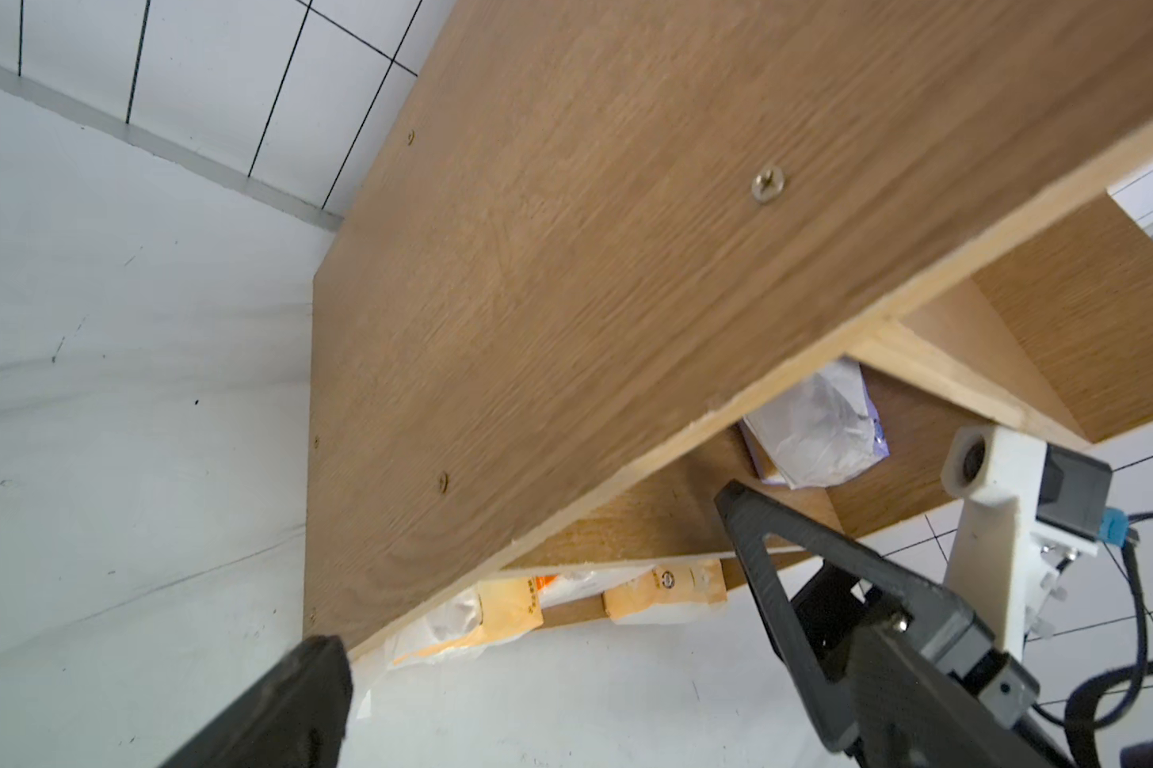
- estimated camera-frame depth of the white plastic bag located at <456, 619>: 271 mm
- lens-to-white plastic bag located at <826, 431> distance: 305 mm
